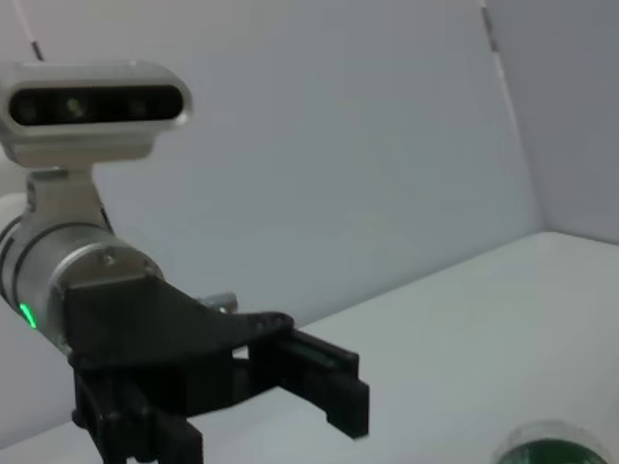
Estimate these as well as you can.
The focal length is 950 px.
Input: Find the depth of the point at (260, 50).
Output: around 878 mm
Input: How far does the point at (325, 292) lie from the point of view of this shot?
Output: around 928 mm
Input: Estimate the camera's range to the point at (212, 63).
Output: around 868 mm
